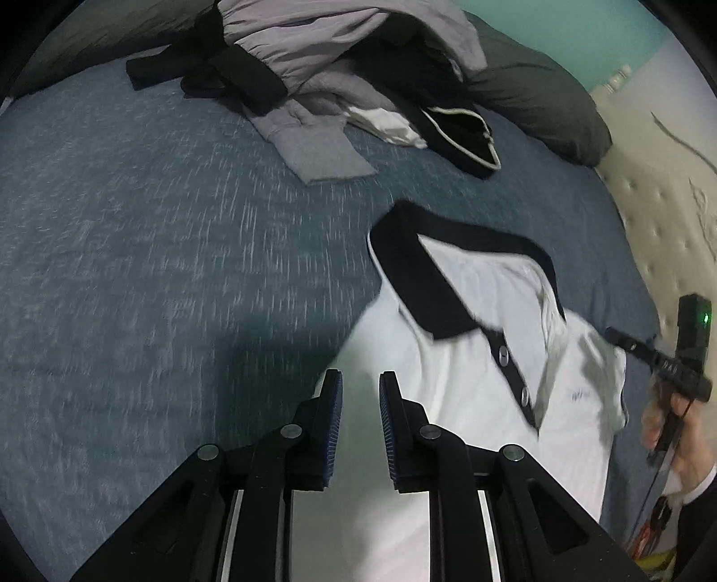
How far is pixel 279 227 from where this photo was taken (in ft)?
0.599

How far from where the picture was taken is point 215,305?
0.489 ft

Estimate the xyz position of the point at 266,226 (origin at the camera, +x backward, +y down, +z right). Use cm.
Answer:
(-17.9, -5.4, -6.3)

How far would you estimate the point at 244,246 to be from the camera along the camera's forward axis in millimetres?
168

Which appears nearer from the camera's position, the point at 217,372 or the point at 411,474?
the point at 411,474

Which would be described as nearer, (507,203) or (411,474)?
(411,474)

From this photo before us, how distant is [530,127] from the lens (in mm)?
523

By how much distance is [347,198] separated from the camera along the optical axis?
8.44 inches

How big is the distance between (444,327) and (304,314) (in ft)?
0.314

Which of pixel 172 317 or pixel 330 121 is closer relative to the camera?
pixel 172 317

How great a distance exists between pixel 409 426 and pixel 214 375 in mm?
110

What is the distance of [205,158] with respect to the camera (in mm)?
182

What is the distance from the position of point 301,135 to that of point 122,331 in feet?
0.719

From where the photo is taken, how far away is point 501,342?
0.692 ft

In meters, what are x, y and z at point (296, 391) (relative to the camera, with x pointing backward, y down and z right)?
(-0.151, 0.050, -0.035)

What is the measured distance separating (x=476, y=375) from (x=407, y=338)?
64 millimetres

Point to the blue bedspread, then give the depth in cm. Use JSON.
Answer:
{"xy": [157, 251], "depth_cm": 14.5}

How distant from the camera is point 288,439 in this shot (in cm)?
7.1
